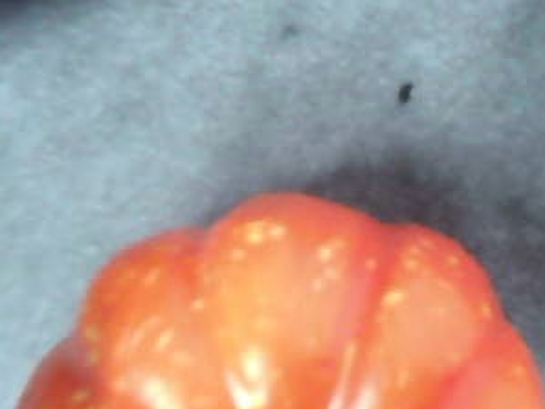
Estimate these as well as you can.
Point (406, 70): less than 3 inches from camera?
Nope.
Which object has the greater depth, point (334, 325) or point (452, 120)?
Point (452, 120).
Which one is more distant from the lens: point (470, 296) or point (417, 109)?
Point (417, 109).
Not the pixel distance, the real one: how far is point (334, 325) from point (406, 70) in inches?
2.9 inches.
How far is point (520, 66) from where the picture was taken in inches?
6.1 inches.
What's the camera's distance to point (518, 101) in inches?
6.1 inches.
